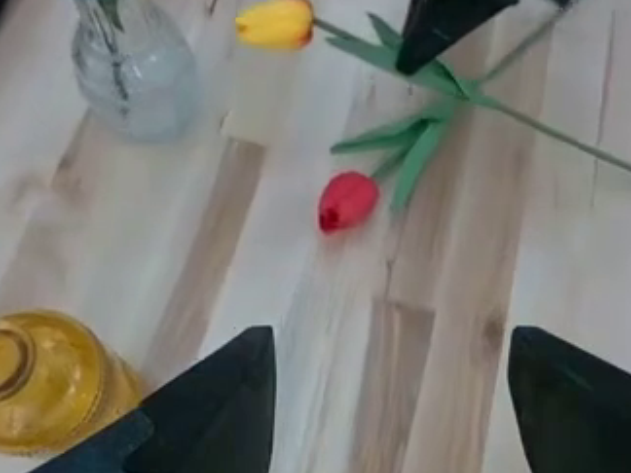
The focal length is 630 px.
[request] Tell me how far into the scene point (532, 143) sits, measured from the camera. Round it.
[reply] Around 17in
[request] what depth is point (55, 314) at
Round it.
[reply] Around 11in
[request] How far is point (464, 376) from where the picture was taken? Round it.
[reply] Around 15in
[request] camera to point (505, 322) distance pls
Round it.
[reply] Around 15in
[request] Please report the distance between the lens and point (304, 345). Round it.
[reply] Around 15in
